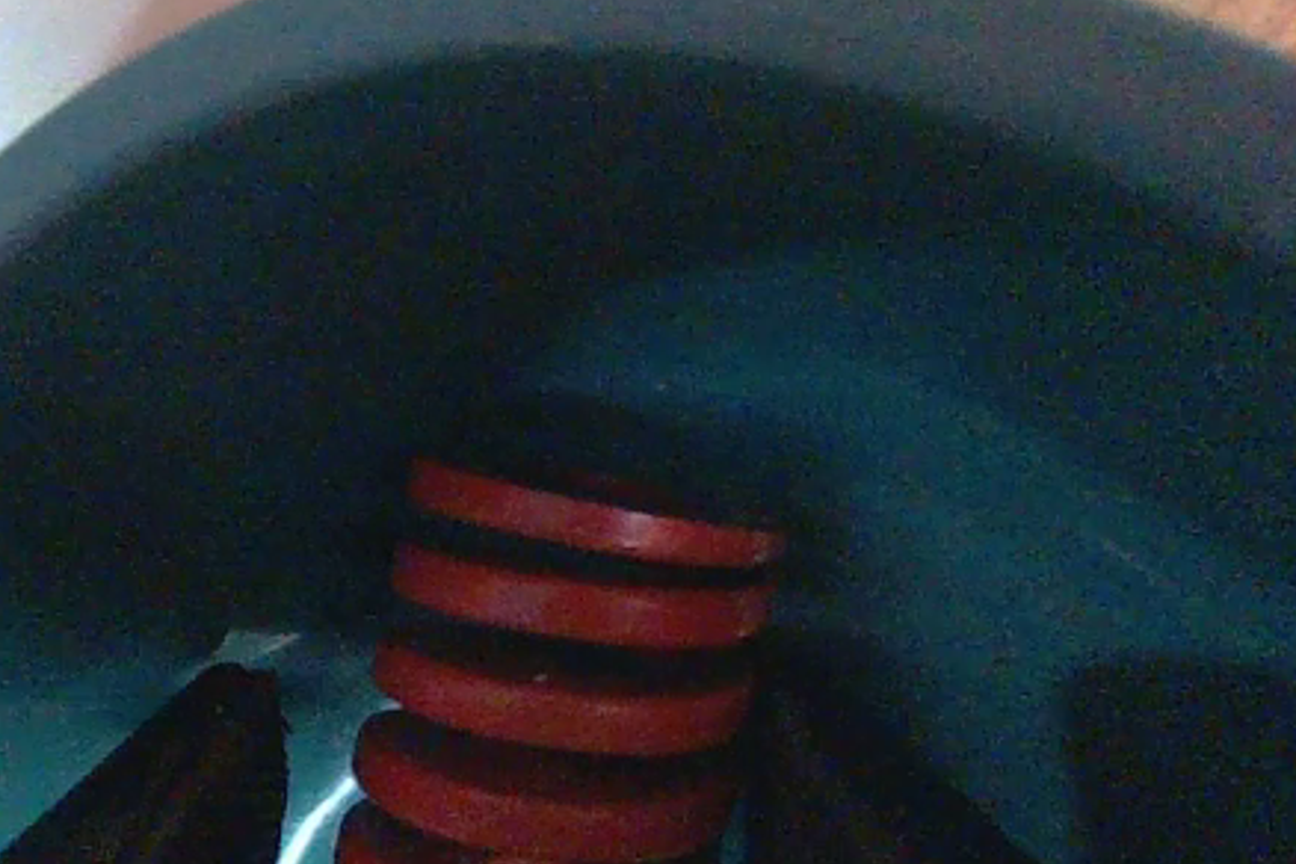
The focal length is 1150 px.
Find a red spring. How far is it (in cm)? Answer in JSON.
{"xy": [548, 776], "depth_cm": 8.0}
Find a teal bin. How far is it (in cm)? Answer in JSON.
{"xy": [34, 489], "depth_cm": 7.0}
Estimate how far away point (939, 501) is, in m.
0.089
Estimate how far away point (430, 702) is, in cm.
8.1
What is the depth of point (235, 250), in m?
0.061
